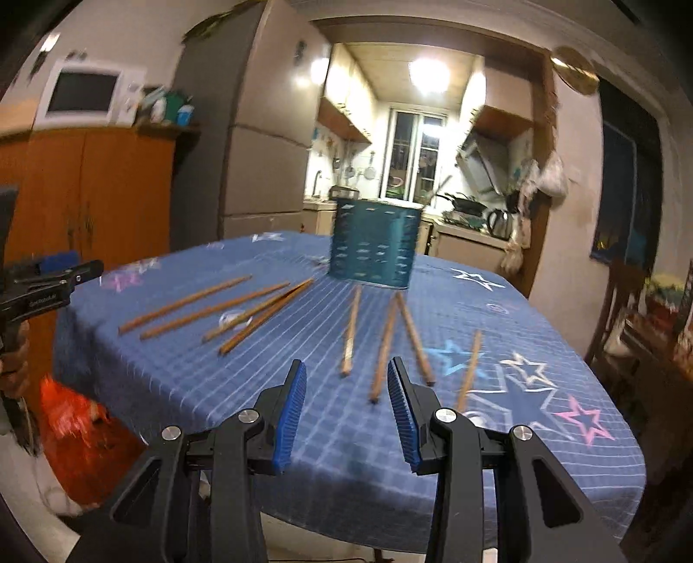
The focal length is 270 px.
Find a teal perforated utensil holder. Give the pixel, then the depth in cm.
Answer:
[374, 247], 43.1 cm

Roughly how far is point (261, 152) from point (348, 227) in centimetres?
76.3

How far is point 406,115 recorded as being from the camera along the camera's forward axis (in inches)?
117.95

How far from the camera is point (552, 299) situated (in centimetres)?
117.4

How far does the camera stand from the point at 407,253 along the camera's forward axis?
0.434 meters

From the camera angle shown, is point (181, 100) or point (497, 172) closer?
point (181, 100)

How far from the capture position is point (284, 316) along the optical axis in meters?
0.301

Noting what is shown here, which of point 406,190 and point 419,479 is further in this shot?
point 406,190

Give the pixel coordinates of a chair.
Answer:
(619, 303)

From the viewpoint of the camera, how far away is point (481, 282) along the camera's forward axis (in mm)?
595

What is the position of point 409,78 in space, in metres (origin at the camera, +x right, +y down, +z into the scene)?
(0.688, -2.331, 2.101)

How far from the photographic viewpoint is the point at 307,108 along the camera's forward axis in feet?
3.549

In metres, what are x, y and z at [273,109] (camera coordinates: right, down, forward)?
(-0.296, -0.772, 0.881)

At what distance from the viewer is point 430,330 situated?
311 millimetres

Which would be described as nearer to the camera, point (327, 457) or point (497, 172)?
point (327, 457)

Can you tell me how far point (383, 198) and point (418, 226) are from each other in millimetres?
3313

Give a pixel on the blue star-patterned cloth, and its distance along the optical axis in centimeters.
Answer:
(541, 346), 29.6 centimeters

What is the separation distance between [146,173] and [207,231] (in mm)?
351

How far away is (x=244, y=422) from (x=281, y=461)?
17 mm

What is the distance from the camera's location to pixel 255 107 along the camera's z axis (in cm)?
79.1

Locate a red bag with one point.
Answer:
(73,415)
